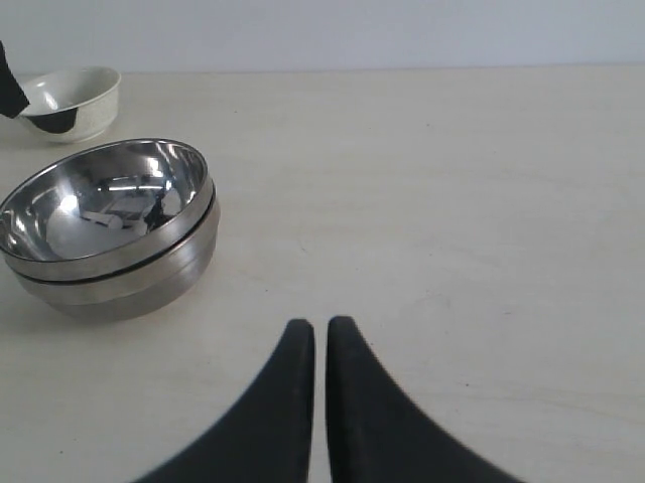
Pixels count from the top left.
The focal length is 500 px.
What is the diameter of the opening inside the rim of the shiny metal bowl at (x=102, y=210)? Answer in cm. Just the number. 12.6
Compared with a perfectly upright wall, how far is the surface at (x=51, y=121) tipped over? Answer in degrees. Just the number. 18
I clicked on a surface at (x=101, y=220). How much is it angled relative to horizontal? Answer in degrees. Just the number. 20
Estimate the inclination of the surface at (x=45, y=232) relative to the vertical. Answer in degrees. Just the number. 41
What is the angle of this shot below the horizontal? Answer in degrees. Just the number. 41
